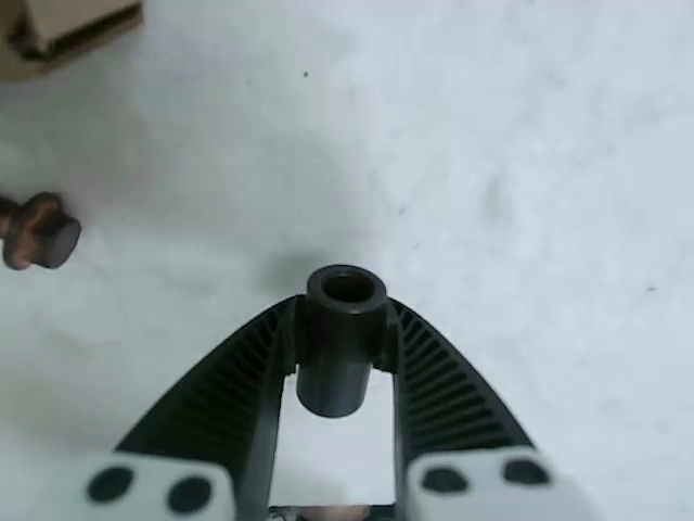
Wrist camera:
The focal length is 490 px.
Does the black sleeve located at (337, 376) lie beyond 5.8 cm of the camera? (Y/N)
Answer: Y
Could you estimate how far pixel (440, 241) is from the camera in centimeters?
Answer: roughly 12.7 cm
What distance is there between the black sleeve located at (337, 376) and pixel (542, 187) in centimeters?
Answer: roughly 6.8 cm
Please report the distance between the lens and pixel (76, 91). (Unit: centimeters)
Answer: roughly 10.6 cm
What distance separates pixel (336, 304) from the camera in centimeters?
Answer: roughly 11.2 cm
